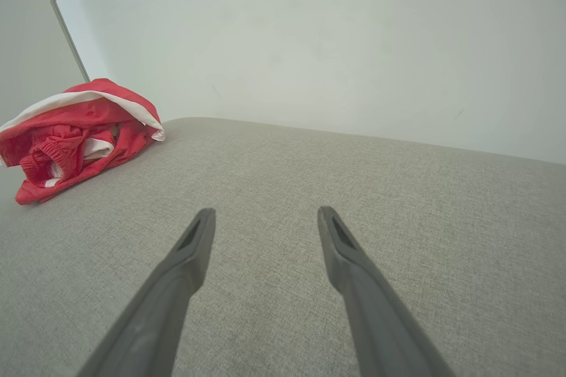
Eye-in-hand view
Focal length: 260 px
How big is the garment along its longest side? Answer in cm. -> 21.5
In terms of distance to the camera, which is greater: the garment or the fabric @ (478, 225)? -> garment
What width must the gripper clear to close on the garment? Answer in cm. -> 11.4
